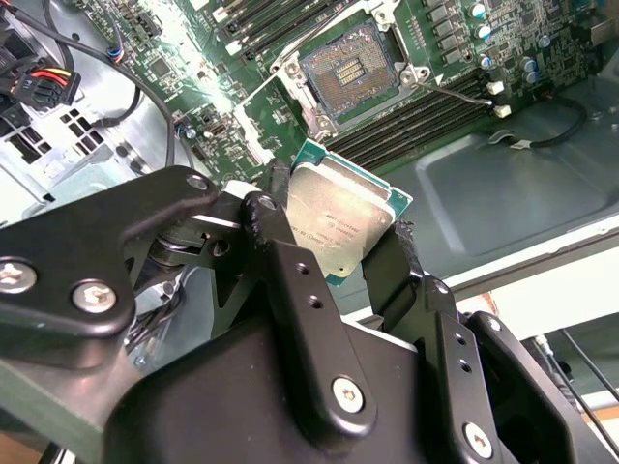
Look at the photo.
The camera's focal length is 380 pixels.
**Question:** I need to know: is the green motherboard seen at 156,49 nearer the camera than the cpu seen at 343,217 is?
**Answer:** no

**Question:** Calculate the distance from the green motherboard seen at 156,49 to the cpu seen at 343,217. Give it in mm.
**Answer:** about 222 millimetres

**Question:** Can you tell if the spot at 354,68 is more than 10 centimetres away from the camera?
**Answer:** yes

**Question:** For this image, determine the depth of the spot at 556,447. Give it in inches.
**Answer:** about 3.2 inches

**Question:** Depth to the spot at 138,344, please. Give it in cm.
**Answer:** about 30.9 centimetres

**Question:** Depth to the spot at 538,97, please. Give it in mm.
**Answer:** about 289 millimetres

